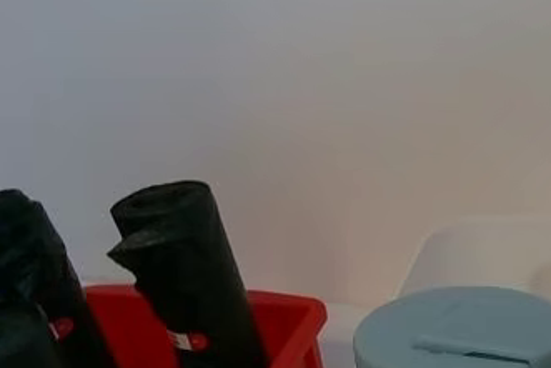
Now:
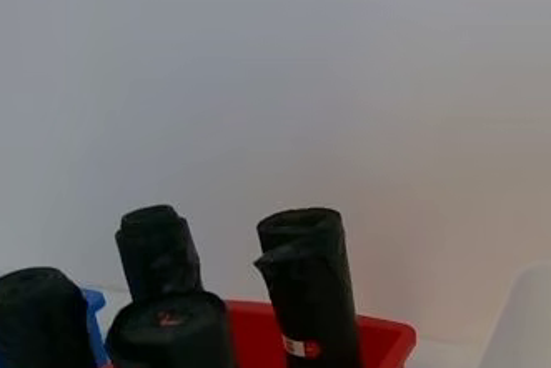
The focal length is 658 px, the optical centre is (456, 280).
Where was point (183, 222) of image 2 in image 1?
[37, 206]
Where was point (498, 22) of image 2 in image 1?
out of view
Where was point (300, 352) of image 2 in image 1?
[185, 345]
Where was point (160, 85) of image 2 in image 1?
[19, 44]
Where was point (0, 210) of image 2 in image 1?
out of view
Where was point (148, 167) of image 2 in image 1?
[25, 138]
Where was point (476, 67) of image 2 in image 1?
[368, 0]
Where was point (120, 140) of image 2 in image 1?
out of view
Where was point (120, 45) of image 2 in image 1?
out of view
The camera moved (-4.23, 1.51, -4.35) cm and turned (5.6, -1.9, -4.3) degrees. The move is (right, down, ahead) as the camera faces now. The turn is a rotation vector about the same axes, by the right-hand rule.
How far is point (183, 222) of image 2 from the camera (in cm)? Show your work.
Same point in image 1: (37, 206)
Lens distortion: small
With the camera's turn undone = (37, 206) rotated by (-5.6, 1.9, 4.3) degrees = (74, 242)
Shift in x = 74 − 183 = -109 px
Pixels from centre = 74 − 456 = -382 px
Depth = (focal length × move right − pixels from centre × move ahead) / shift = (658 × (-4.23) − (-382) × (-4.35)) / (-109) = (-2783.34 − 1661.7) / (-109) = -4445.04 / (-109) = 40.8 cm
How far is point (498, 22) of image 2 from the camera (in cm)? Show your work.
Same point in image 1: out of view, so can't triangulate
Depth by eye ≈ 43.4 cm
